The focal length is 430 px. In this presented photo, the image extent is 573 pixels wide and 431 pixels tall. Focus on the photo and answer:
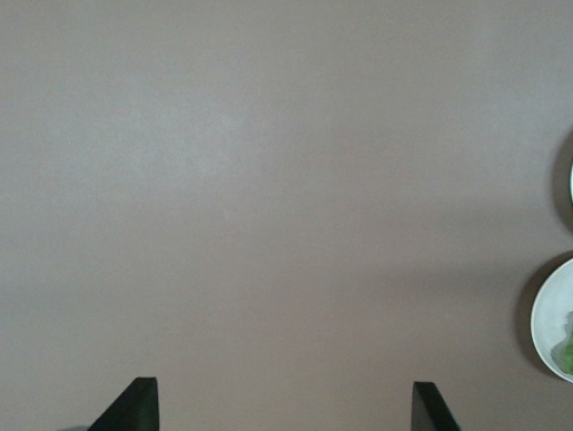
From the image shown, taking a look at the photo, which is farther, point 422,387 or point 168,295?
point 168,295

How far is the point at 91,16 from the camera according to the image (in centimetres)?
60.0

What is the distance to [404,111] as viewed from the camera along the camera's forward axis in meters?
0.576

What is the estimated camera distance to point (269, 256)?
0.611m

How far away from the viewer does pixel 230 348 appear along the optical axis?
629 mm

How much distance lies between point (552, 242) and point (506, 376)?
206 millimetres

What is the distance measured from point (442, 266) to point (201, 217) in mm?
344

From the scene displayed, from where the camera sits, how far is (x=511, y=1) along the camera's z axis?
1.805 feet

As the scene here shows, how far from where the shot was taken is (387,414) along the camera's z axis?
61.7cm

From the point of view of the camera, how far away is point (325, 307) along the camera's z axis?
61.1 cm

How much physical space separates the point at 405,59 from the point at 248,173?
257 millimetres

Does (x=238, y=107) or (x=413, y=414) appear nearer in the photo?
(x=413, y=414)

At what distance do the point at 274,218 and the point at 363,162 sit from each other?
14.5cm

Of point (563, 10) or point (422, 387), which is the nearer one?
point (422, 387)

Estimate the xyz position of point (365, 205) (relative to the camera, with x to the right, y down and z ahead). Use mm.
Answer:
(109, -13, 592)

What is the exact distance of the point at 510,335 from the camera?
1.938 feet

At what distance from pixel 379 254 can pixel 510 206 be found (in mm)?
190

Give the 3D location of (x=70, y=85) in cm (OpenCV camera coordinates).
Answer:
(-29.3, -17.6, 61.2)

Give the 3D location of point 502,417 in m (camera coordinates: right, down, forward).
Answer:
(0.320, 0.299, 0.602)

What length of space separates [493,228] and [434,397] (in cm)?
50.9

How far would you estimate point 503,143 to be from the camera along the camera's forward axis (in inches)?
22.33
